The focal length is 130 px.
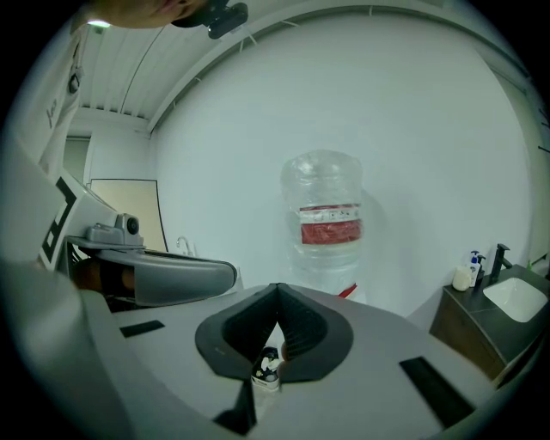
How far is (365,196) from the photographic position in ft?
1.524

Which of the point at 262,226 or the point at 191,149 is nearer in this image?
the point at 262,226

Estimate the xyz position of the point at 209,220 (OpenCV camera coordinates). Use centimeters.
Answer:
(-49.1, 1.4, 89.0)

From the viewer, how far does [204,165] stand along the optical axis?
2.848 feet

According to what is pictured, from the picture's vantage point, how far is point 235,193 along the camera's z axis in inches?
29.58

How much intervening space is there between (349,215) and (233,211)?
644mm

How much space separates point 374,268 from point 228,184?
0.898m

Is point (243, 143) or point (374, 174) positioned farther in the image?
point (243, 143)

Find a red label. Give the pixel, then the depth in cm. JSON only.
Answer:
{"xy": [331, 228], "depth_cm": 31.7}

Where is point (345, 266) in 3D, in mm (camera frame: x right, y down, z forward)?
(192, 133, 321)

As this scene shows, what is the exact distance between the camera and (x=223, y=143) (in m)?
0.764

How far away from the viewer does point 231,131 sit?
0.729 metres

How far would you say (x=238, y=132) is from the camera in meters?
0.706

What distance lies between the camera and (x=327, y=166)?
1.056 ft

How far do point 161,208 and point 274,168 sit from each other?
5.529 feet

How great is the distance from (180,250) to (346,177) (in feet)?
5.115

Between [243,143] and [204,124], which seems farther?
[204,124]

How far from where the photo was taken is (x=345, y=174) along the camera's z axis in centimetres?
31.8
